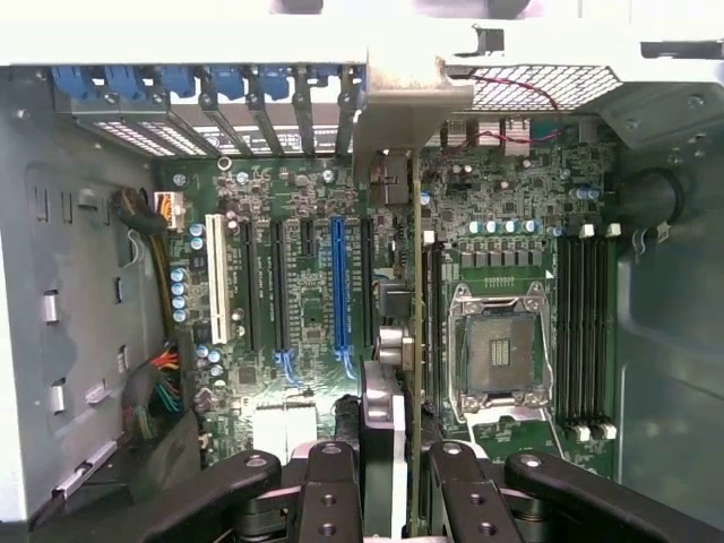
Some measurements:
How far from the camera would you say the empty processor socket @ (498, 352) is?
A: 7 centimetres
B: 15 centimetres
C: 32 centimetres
C: 32 centimetres
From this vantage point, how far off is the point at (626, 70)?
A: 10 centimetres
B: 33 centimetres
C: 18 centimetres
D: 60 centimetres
C: 18 centimetres
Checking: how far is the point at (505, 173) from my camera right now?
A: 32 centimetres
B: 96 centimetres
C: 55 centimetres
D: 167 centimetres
A: 32 centimetres
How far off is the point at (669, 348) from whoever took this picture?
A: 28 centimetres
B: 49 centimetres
A: 28 centimetres
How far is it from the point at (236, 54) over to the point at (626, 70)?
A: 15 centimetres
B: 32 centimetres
A: 15 centimetres
